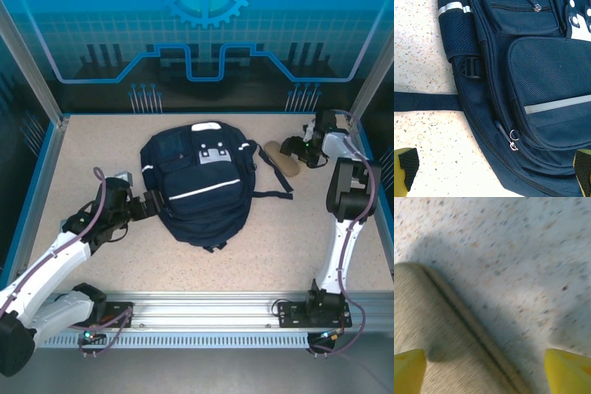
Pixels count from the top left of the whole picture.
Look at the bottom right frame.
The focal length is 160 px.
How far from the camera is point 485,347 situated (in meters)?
0.101

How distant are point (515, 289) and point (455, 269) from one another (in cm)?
5.0

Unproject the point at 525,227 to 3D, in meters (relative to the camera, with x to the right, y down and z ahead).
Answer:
(0.021, -0.044, 0.104)

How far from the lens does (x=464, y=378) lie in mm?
92

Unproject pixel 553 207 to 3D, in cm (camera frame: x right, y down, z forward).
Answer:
(3.6, -5.2, 9.7)

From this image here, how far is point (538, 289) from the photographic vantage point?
104 millimetres

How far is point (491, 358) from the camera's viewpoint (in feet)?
0.322

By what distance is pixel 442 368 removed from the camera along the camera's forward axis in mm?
95

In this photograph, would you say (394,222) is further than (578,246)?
Yes

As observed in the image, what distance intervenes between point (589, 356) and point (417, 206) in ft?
0.558

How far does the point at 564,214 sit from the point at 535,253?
27 millimetres

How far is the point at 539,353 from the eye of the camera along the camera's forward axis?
0.353 ft

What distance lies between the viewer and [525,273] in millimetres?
106

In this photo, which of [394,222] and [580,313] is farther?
[394,222]

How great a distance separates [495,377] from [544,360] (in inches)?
1.21

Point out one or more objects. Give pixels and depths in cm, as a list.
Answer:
- pencil case (433, 333): 9.6 cm

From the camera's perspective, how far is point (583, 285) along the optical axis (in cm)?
9.6
